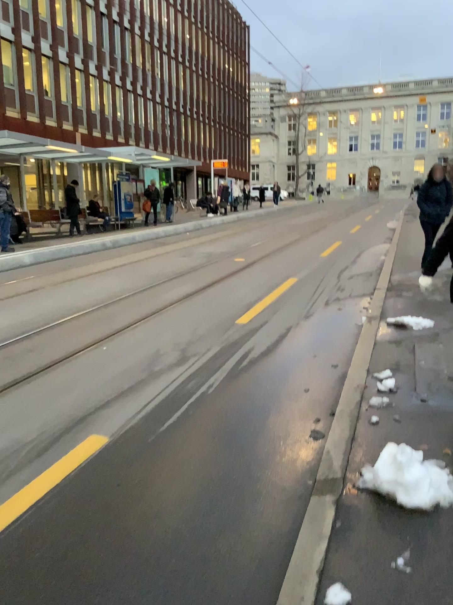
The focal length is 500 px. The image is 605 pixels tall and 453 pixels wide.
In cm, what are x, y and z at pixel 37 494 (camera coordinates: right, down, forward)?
(-98, 103, 262)

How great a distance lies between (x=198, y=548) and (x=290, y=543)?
402 mm

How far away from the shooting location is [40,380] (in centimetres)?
433

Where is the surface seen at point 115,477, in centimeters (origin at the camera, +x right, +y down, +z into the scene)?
(-61, 100, 277)

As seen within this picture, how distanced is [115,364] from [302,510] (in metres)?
2.76

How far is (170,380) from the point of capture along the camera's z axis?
4230mm

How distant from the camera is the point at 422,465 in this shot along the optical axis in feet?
7.87

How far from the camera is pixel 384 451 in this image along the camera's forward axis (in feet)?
8.23

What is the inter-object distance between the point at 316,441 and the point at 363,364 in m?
1.35

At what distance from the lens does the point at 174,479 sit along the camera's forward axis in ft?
8.95

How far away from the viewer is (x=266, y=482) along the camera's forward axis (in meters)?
2.67

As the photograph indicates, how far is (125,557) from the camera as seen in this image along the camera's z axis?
2152 mm

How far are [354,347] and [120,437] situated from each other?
97.7 inches

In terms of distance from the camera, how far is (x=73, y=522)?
2.40 m

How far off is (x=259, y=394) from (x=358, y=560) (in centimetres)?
190

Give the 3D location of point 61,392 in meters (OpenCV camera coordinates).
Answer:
(-1.32, 0.77, 4.03)

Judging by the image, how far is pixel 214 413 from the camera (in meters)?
3.54
